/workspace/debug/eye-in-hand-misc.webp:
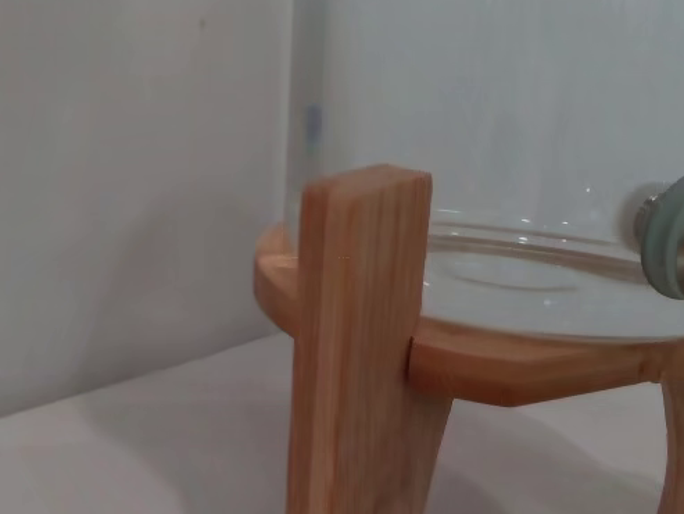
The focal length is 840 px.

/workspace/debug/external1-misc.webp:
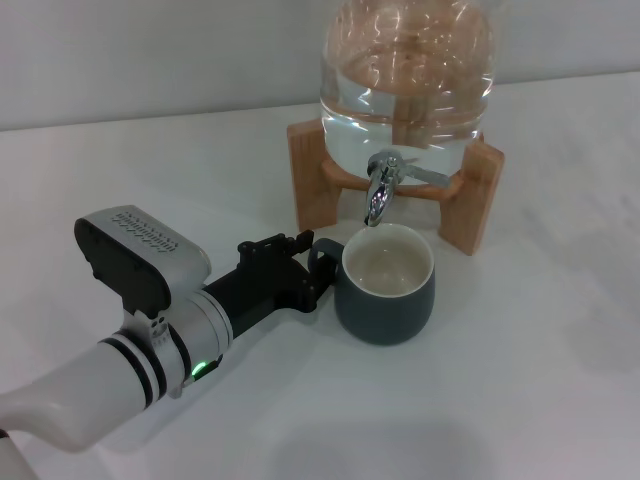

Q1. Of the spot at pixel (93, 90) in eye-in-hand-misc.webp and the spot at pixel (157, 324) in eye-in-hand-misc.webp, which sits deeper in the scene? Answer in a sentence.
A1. Comparing the spot at pixel (93, 90) in eye-in-hand-misc.webp with the spot at pixel (157, 324) in eye-in-hand-misc.webp, the object at greater depth is the spot at pixel (157, 324) in eye-in-hand-misc.webp.

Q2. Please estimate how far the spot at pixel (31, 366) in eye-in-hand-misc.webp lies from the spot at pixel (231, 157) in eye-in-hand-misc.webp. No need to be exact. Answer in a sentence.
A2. The real-world distance between the spot at pixel (31, 366) in eye-in-hand-misc.webp and the spot at pixel (231, 157) in eye-in-hand-misc.webp is approximately 13 cm.

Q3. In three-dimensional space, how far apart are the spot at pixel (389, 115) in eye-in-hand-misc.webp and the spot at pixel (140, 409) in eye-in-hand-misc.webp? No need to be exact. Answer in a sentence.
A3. The segment joining the spot at pixel (389, 115) in eye-in-hand-misc.webp and the spot at pixel (140, 409) in eye-in-hand-misc.webp has a length of 21 cm.

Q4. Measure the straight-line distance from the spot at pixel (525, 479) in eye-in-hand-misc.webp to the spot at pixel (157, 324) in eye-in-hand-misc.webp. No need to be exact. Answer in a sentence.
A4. In the real scene, the spot at pixel (525, 479) in eye-in-hand-misc.webp and the spot at pixel (157, 324) in eye-in-hand-misc.webp are separated by 19 cm, point to point.

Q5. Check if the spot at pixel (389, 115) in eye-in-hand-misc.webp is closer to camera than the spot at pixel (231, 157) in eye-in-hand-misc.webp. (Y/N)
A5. Y

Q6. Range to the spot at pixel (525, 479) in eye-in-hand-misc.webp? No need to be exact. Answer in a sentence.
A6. The spot at pixel (525, 479) in eye-in-hand-misc.webp lies at roughly 34 cm from the camera.

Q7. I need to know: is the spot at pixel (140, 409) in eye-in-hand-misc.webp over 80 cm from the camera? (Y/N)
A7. N

